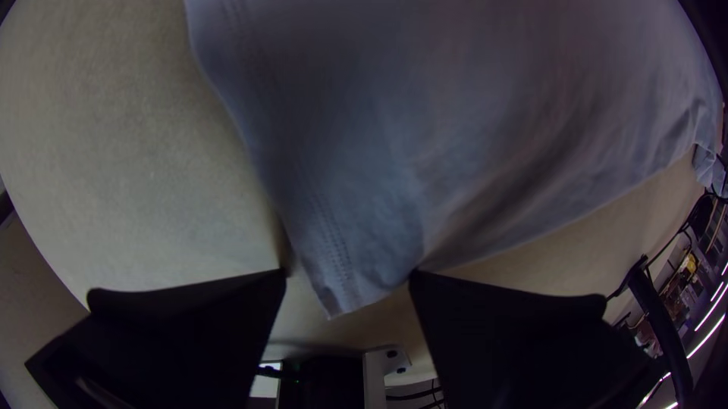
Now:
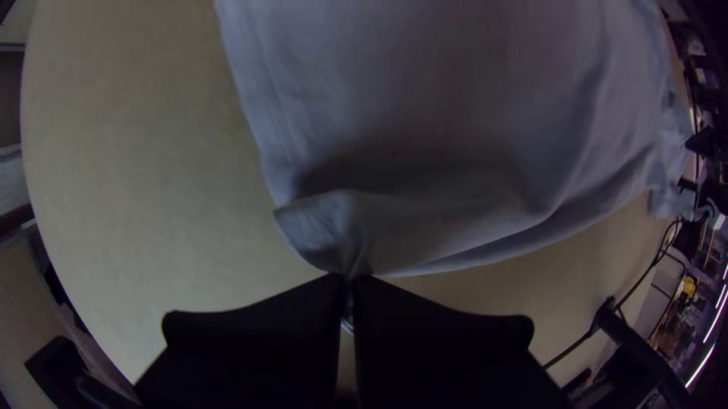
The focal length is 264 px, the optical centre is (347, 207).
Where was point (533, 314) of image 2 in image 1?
[579, 265]
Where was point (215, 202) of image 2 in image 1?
[141, 104]
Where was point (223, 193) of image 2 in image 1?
[148, 88]
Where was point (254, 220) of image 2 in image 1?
[190, 119]
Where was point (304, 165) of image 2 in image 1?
[257, 14]
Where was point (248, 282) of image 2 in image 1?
[197, 216]
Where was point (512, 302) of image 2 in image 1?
[563, 247]
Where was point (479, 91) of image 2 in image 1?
out of view
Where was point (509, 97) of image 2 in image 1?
out of view
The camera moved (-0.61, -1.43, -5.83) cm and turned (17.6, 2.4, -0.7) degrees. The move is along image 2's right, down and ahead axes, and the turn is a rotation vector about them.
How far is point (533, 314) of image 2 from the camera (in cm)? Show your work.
Same point in image 1: (579, 265)
Lens distortion: too large to triangulate
Depth by eye ~ 17.0 cm
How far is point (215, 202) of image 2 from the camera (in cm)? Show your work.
Same point in image 1: (141, 104)
Lens distortion: too large to triangulate
Depth by eye ~ 13.2 cm
